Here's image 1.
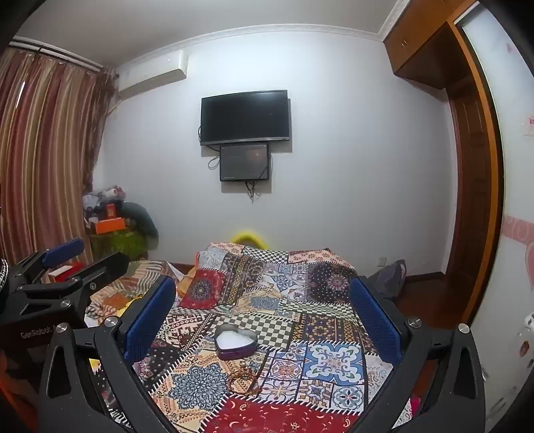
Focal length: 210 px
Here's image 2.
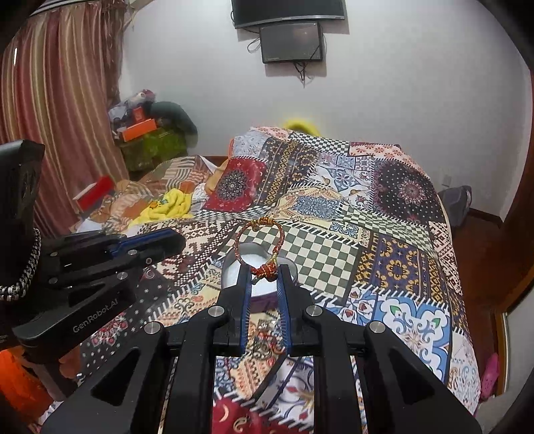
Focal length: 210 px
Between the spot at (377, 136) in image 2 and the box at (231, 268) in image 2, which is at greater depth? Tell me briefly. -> The spot at (377, 136) in image 2 is more distant.
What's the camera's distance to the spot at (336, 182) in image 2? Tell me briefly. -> 0.58 m from the camera.
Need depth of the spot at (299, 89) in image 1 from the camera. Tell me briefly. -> 1.46 m or so.
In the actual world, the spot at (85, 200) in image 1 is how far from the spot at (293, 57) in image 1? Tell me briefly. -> I get 2.41 m.
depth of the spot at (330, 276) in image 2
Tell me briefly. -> 0.27 m, roughly.
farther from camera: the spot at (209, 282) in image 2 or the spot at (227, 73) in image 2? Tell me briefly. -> The spot at (227, 73) in image 2, it's more distant.
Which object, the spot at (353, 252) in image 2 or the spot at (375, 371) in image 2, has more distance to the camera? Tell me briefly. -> That's the spot at (353, 252) in image 2.
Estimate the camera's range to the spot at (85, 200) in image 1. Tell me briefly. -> Depth: 1.50 m.
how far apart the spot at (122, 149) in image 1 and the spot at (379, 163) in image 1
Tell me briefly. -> That's roughly 2.53 m.
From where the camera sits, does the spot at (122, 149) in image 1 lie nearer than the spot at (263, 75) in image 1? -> No
